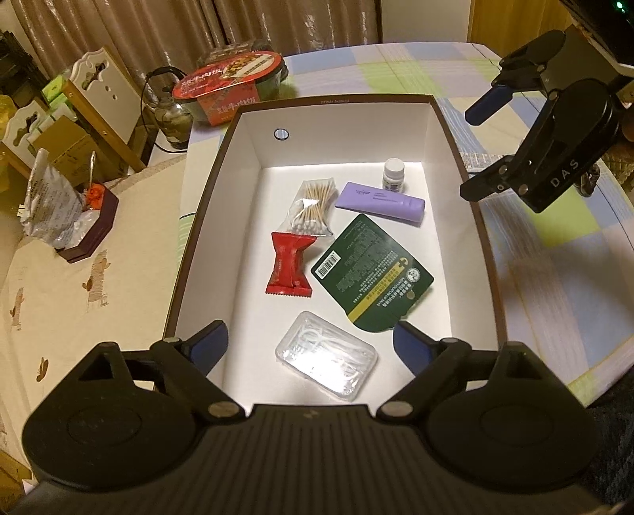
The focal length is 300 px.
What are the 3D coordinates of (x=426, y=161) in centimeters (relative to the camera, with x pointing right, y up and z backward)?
(15.4, 12.5, -36.2)

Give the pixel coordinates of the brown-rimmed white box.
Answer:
(459, 169)

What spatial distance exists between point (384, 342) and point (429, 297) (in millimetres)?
69

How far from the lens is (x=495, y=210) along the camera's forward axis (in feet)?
1.108

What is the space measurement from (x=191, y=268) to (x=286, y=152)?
9.26 inches

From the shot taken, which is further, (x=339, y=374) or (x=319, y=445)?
(x=339, y=374)

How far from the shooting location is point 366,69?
542 millimetres

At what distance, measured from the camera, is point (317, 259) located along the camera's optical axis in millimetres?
339

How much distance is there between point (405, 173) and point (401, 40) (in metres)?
1.164

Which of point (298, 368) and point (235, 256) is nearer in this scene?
point (298, 368)

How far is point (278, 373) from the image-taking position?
0.280 metres

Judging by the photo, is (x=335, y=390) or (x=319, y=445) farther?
(x=335, y=390)

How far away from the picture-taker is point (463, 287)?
24.7 centimetres

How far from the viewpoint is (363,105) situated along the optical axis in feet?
1.059

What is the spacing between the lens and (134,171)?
979mm

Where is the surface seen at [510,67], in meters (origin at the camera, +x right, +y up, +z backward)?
(0.167, 0.157, -0.167)

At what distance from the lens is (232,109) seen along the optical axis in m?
0.467

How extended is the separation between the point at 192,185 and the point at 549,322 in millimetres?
535

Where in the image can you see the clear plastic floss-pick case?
[327, 355]
